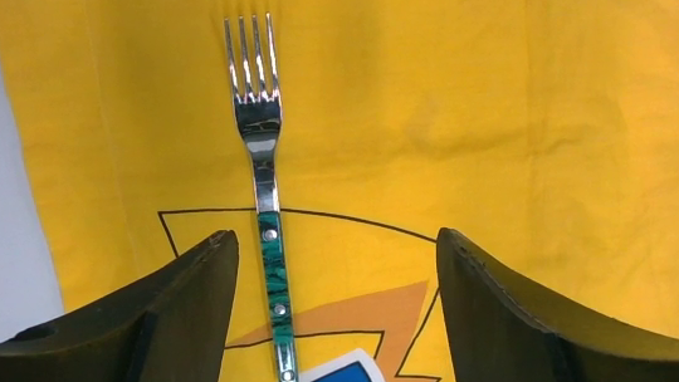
- how far ahead of the gripper tips is the cloth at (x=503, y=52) along its axis
- 13.9 centimeters
- Does the cloth sit on the left-hand side of the gripper in this picture? (yes/no)
- no
